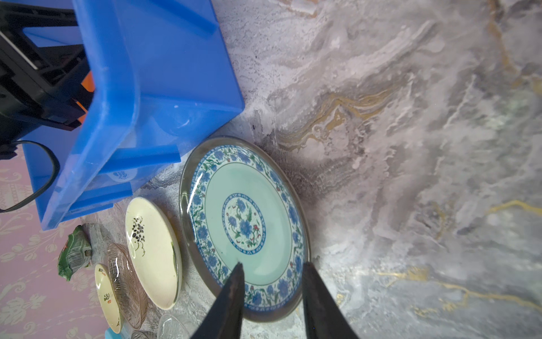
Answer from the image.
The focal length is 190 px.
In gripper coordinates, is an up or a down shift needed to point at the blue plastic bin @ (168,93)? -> up
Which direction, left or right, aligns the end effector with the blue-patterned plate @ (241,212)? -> left
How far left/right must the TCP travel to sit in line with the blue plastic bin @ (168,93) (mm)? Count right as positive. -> -53
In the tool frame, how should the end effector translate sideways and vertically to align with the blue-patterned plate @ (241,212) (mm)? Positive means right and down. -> [-27, 29]
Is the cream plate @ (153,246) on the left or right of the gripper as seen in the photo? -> left
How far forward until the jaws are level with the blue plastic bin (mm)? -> 44
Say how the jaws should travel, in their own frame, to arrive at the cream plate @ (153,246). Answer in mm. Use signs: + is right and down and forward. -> [-181, 150, 150]
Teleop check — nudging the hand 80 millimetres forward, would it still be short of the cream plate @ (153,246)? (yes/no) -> yes
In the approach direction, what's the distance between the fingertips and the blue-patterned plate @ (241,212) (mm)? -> 78
